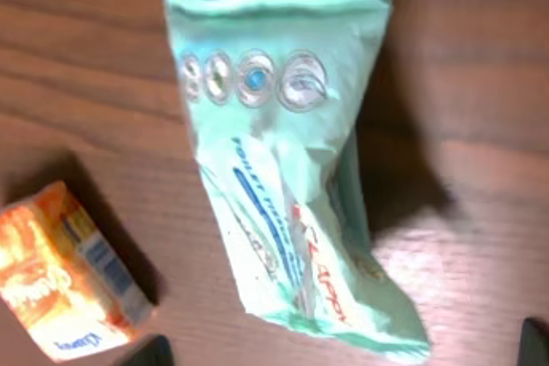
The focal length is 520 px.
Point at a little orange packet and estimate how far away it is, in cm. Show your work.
Location: (39, 251)
Endpoints: (7, 209), (111, 348)
Size in pixels = sqrt((111 - 7)**2 + (348 - 209)**2) = 174 px
Physical size ~ 7.4 cm
Depth = focal length * physical size / size in pixels = 520 * 7.4 / 174 = 22.1 cm
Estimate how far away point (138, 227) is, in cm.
22.7
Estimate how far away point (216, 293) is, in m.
0.23
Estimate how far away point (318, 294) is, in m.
0.15
